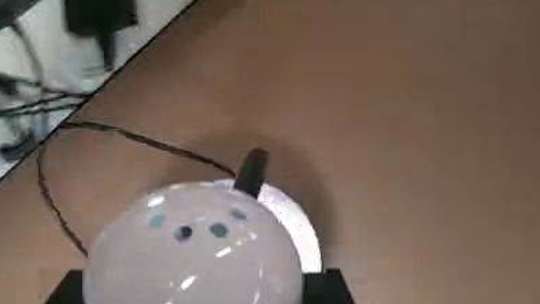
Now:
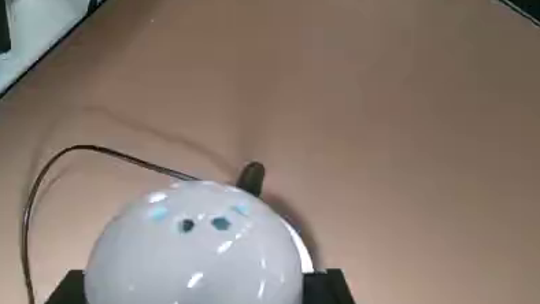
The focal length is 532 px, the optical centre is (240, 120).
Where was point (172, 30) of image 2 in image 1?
[268, 11]
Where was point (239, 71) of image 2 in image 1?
[325, 48]
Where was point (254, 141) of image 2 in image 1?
[335, 108]
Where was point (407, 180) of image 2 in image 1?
[470, 149]
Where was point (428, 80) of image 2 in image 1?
[496, 62]
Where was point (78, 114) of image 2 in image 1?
[190, 78]
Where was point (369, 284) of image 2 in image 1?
[429, 234]
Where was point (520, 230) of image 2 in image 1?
out of view
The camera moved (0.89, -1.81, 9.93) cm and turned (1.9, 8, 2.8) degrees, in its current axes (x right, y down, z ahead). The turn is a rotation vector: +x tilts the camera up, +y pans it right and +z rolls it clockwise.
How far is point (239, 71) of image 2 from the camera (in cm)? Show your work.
Same point in image 1: (325, 48)
Lens distortion: small
With the camera's turn undone = (325, 48) rotated by (-1.9, -8, -2.8) degrees = (247, 64)
Shift in x = 247 - 239 = 8 px, too small to triangulate
Estimated depth ~ 55.5 cm
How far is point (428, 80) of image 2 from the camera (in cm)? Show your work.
Same point in image 1: (496, 62)
Lens distortion: small
With the camera's turn undone = (496, 62) rotated by (-1.9, -8, -2.8) degrees = (407, 72)
Shift in x = 407 - 428 = -21 px
Pixels from centre = 407 - 240 = 167 px
Depth = (focal length * move right - pixels from centre * move ahead) / shift = (532 * 0.89 - 167 * 9.93) / (-21) = (473.48 - 1658.31) / (-21) = -1184.83 / (-21) = 56.4 cm
